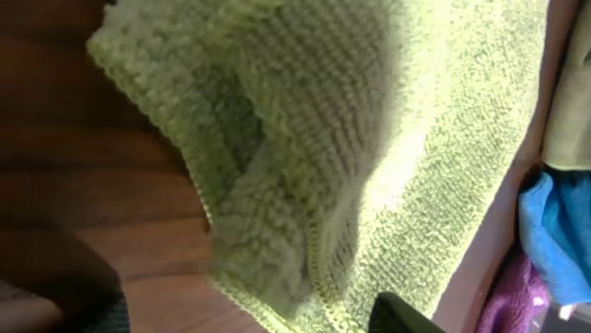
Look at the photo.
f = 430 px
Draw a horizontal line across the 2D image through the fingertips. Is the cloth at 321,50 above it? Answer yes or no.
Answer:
yes
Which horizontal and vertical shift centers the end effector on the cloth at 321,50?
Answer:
right: 0.7 in / up: 2.1 in
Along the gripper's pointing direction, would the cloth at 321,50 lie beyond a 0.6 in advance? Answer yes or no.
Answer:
yes
